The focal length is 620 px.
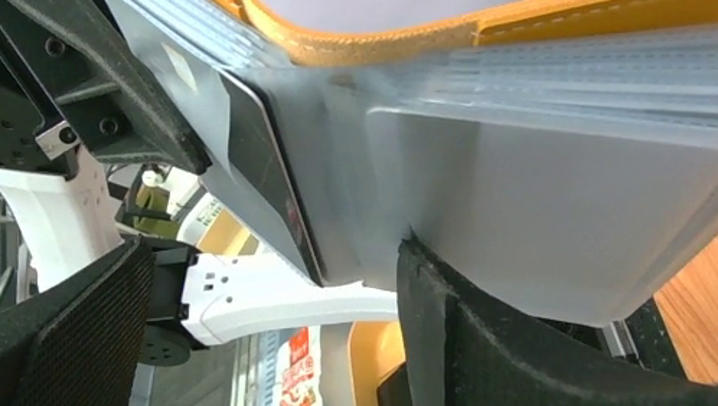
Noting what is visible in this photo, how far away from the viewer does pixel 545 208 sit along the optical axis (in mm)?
114

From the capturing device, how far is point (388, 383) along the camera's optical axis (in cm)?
63.3

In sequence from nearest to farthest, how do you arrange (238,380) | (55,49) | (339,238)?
1. (339,238)
2. (55,49)
3. (238,380)

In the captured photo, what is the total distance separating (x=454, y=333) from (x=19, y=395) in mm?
61

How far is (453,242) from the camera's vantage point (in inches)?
5.23

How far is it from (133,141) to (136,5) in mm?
78

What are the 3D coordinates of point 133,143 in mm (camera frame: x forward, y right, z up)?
(190, -71, 19)

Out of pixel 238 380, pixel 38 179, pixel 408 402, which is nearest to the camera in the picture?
pixel 38 179

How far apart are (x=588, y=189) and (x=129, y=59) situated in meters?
0.107

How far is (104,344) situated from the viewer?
105mm

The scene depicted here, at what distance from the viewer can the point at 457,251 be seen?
135mm

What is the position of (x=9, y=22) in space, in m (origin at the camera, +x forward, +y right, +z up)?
(0.177, -0.106, 0.055)

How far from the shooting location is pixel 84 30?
0.497 ft

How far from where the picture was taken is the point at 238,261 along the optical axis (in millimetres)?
495

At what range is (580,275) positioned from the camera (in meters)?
0.129

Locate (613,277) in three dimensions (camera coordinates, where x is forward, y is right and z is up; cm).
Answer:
(12.7, 4.9, -1.4)

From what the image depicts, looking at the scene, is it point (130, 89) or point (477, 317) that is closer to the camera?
point (477, 317)

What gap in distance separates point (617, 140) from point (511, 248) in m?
0.036

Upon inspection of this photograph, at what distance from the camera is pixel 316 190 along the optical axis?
13.0 centimetres

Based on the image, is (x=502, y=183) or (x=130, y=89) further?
(x=130, y=89)

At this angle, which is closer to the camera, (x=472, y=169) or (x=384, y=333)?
(x=472, y=169)

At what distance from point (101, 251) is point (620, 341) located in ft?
1.247

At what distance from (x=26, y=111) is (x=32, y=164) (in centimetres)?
4.5
